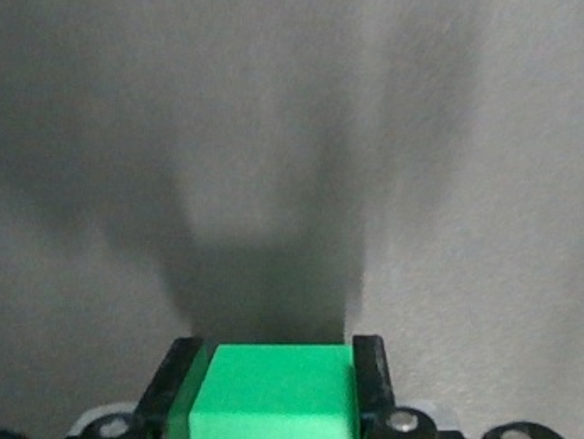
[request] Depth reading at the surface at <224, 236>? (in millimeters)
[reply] 179 mm.
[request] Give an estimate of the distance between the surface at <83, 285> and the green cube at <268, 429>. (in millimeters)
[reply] 75 mm.
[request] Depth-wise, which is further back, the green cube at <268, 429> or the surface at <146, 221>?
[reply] The surface at <146, 221>.
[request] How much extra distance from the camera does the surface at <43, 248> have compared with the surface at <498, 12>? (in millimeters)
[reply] 24 mm.
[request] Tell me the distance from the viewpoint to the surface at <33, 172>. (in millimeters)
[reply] 176 mm.
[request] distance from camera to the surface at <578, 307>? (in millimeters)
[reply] 179 mm.
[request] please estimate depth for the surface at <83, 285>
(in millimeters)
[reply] 185 mm.
